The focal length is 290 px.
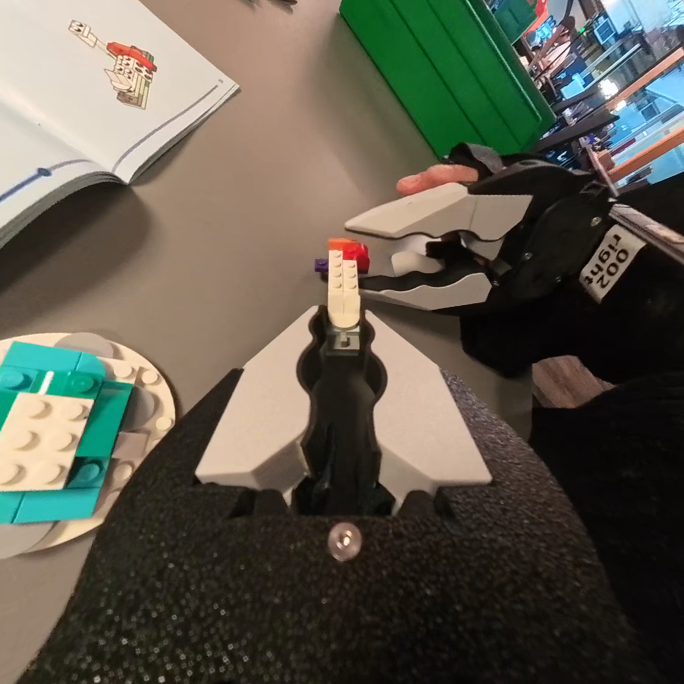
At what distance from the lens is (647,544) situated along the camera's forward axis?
14.7 centimetres

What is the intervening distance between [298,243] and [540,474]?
0.541 feet

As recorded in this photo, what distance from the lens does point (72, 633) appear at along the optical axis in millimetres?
43

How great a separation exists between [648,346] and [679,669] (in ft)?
0.437

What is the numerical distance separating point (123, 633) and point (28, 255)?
125 millimetres

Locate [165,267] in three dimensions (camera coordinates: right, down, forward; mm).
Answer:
(-79, -33, 128)

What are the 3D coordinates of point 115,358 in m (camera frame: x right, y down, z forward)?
(-0.082, 0.006, 0.104)

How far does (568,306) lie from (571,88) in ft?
19.363

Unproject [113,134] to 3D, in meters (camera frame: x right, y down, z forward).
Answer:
(-0.104, -0.095, 0.131)

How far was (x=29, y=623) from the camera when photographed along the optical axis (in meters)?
0.076

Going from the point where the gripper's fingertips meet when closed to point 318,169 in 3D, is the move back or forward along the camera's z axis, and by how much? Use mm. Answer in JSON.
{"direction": "forward", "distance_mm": 68}

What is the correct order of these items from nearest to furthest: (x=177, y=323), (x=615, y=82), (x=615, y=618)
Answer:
(x=615, y=618) < (x=177, y=323) < (x=615, y=82)

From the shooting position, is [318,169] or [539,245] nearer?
[539,245]

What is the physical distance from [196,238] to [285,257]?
0.048 m

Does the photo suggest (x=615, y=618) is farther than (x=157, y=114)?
No

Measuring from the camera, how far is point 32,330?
0.096 metres

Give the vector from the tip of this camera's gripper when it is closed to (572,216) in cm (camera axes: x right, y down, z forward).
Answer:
(13.4, -5.8, 1.5)

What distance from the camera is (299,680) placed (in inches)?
1.44

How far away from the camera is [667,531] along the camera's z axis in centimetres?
14.4

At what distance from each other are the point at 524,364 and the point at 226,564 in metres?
0.281

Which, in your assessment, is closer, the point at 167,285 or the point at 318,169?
the point at 167,285

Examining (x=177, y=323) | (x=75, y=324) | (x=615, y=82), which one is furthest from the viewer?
(x=615, y=82)

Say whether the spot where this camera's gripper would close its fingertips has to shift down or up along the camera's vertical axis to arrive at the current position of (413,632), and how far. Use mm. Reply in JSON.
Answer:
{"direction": "down", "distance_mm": 56}

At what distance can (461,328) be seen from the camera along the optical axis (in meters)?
0.259

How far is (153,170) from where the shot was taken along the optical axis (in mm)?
142

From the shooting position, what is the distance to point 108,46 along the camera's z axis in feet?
0.487

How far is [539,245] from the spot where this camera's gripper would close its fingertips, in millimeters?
130
